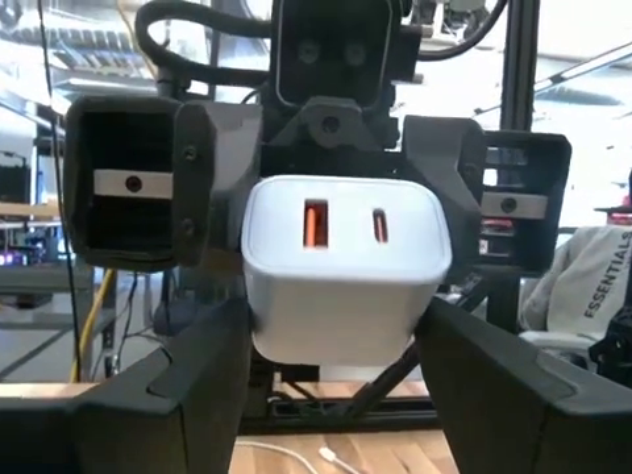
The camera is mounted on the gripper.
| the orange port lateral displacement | Left 6 mm. |
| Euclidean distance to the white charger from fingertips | 30 mm. |
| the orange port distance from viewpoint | 90 mm. |
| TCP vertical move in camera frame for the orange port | Up. |
